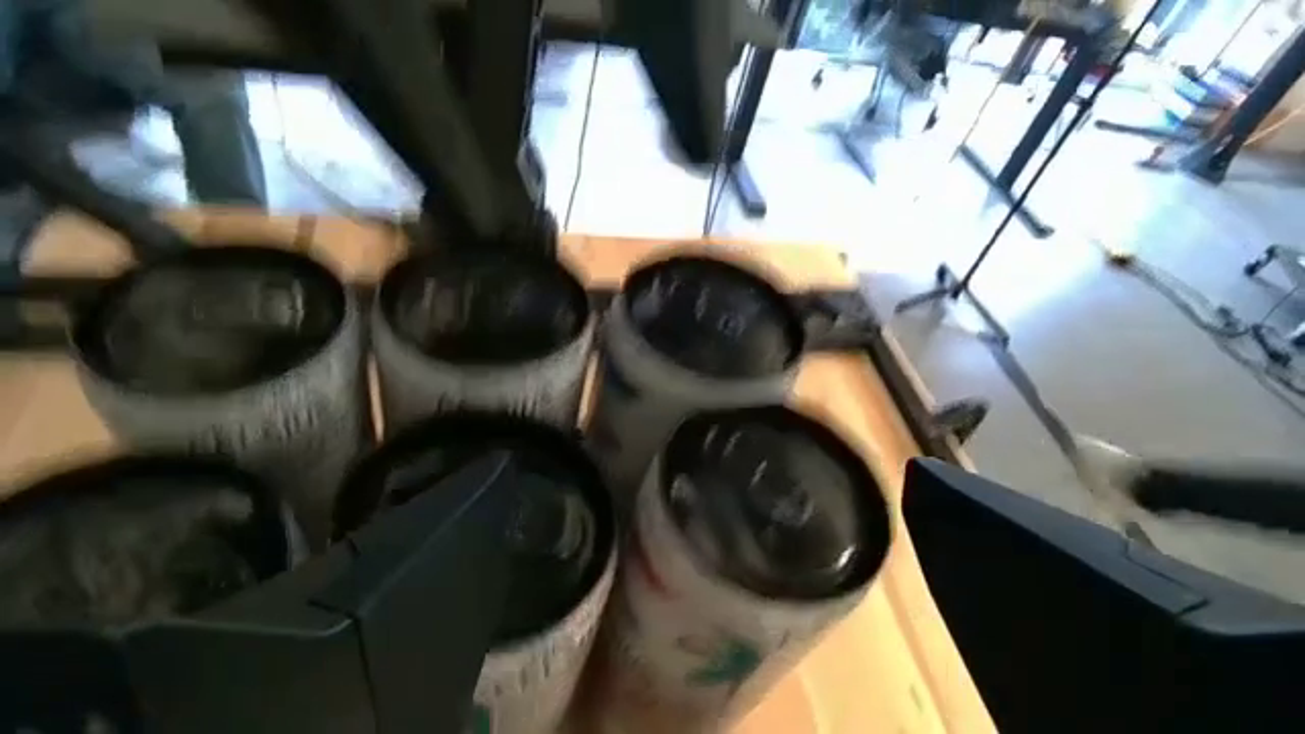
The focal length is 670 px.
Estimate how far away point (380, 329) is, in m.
0.157
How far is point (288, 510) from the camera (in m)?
0.123
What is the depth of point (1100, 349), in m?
2.386
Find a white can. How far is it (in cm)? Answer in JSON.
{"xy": [708, 635], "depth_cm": 14.2}
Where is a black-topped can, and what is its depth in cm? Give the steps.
Position in the image: (482, 317)
Edge pixels: (374, 341), (592, 338)
Size in pixels = √((592 - 374)² + (341 - 338)²) = 218 px
Real size ≈ 5.2 cm
Distance from the camera = focal length × real size / size in pixels = 670 × 5.2 / 218 = 16.0 cm
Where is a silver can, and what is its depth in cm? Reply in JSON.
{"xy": [759, 537], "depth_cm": 14.0}
